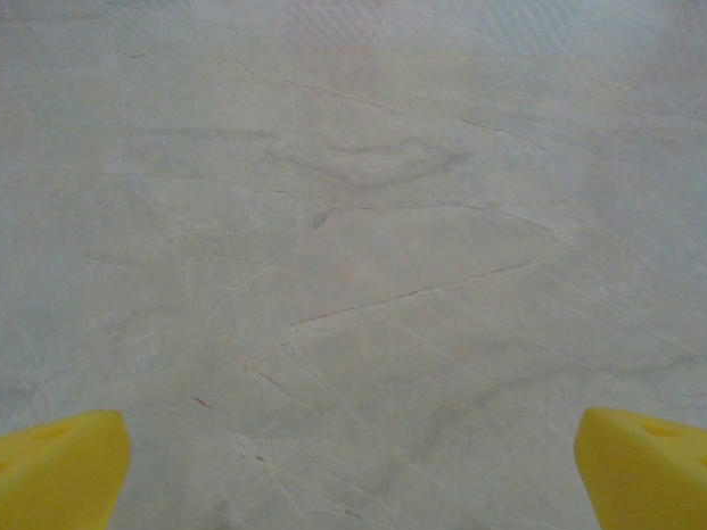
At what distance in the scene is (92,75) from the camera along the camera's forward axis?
0.851 ft

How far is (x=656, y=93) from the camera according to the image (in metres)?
0.260

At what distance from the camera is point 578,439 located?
9.5 cm

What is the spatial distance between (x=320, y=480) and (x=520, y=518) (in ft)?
0.194

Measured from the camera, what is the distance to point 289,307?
0.168 m

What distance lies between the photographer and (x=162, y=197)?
201 millimetres

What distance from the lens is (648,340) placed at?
0.538 feet

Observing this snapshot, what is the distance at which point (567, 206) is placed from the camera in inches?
8.02

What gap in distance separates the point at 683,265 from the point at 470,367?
106mm

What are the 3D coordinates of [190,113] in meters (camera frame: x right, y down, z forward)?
(-0.088, -0.082, 0.239)

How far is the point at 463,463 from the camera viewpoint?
0.137 m

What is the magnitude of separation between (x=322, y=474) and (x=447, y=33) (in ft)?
0.922

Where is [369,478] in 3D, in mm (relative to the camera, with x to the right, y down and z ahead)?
(5, 64, 134)

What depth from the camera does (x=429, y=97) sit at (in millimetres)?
253

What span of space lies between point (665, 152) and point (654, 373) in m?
0.132

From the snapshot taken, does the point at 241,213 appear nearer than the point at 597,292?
No

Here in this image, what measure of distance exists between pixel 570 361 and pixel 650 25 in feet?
0.927

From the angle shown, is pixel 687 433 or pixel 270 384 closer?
pixel 687 433

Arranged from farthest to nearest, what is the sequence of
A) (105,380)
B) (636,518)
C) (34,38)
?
(34,38) > (105,380) > (636,518)

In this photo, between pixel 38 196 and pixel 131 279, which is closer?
pixel 131 279

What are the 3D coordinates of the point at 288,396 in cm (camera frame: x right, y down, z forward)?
(-2.2, 4.4, 14.8)

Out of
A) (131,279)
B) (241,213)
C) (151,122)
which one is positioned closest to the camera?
(131,279)

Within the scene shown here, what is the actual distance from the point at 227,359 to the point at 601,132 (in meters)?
0.220
